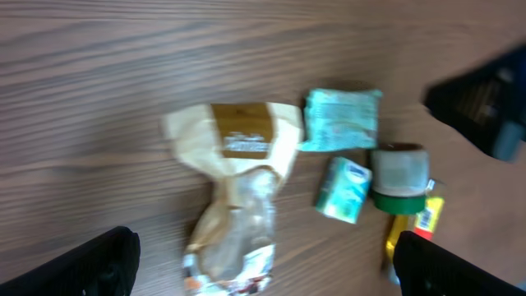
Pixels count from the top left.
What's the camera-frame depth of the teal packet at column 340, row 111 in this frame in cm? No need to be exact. 32 centimetres
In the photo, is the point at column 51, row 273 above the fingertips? No
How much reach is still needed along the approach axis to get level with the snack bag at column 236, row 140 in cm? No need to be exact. 16 centimetres
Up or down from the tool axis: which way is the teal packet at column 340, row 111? Down
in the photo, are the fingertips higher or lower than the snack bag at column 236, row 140 Lower
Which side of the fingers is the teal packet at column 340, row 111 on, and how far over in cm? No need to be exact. 9 centimetres right
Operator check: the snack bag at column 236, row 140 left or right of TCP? Left
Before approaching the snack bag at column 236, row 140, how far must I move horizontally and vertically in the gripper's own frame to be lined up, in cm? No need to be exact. 3 centimetres left, 3 centimetres down
